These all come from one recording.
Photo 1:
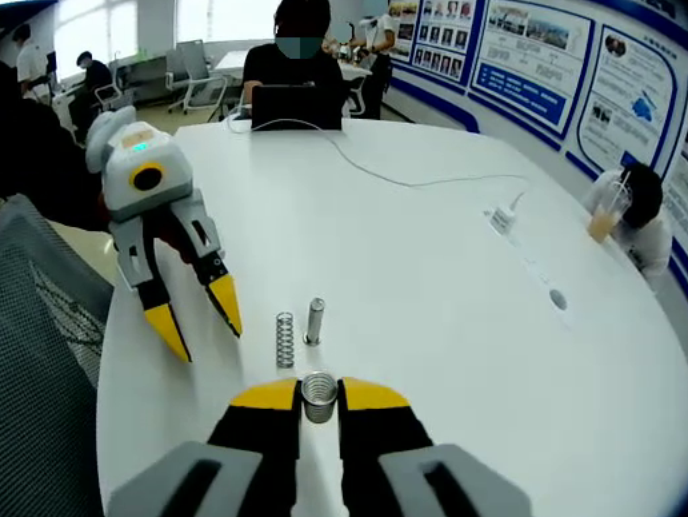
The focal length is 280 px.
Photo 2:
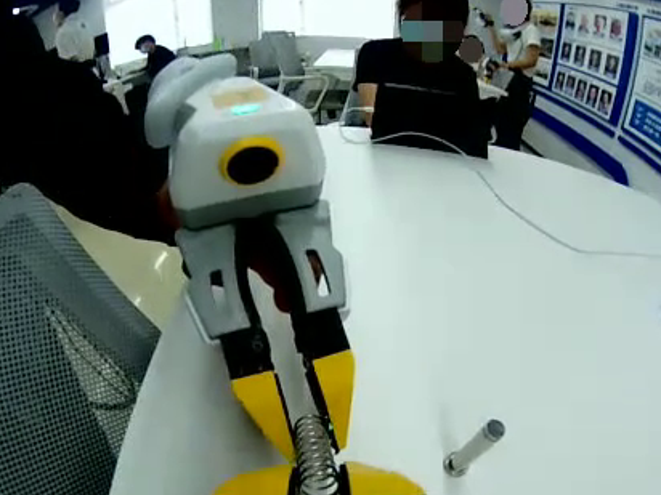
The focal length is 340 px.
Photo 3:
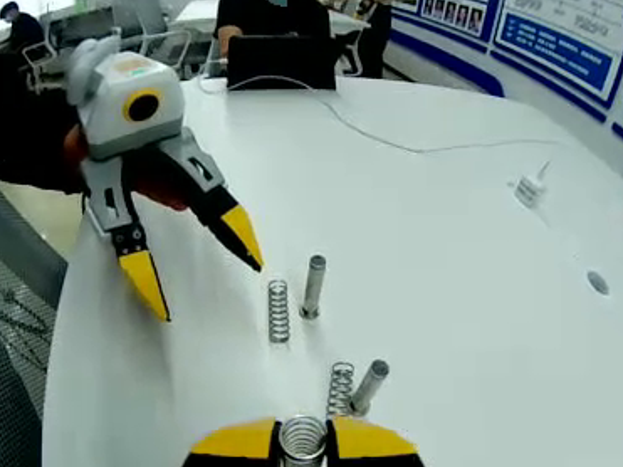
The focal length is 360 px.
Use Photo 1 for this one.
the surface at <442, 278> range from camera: 13 inches
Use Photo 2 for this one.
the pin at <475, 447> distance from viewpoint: 5 inches
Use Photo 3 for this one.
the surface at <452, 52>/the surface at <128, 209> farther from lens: the surface at <452, 52>
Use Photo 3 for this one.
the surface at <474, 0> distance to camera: 93 inches
